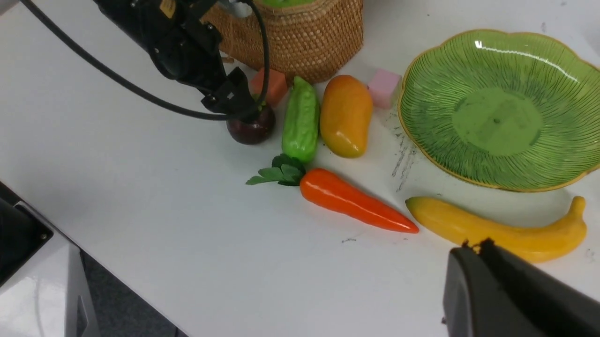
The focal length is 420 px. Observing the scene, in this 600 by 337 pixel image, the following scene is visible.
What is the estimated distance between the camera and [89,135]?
0.631 m

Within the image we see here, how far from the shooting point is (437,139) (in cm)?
54.1

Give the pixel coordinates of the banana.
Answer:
(497, 229)

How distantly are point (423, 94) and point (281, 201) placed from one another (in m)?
0.236

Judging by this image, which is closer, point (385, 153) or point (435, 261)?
point (435, 261)

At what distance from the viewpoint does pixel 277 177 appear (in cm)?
49.6

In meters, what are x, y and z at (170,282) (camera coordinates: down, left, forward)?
(0.123, 0.160, 0.495)

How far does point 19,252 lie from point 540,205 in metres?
0.623

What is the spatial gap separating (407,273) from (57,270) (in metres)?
0.430

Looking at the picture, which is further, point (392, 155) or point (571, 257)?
point (392, 155)

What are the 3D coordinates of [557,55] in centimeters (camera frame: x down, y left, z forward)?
(-15.5, -31.8, 54.7)

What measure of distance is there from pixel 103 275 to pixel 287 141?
0.317m

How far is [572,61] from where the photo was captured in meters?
0.539

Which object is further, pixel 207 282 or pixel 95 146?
pixel 95 146

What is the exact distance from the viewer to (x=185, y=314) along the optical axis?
0.474 metres

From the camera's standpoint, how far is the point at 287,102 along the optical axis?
1.983ft

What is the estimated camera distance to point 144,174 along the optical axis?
1.904 feet

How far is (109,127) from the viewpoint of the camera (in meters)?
0.634
